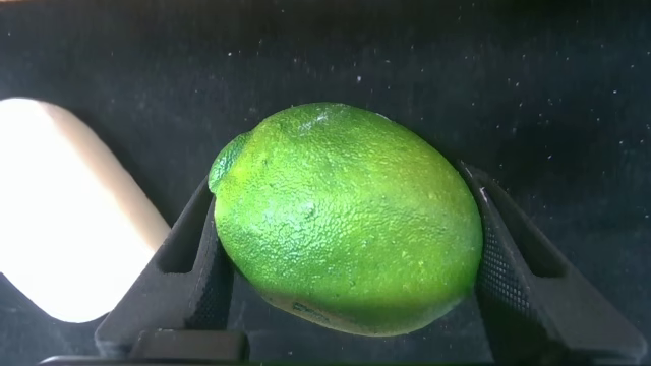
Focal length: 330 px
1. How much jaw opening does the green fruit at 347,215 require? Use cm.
7.2
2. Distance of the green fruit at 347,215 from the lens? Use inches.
3.1
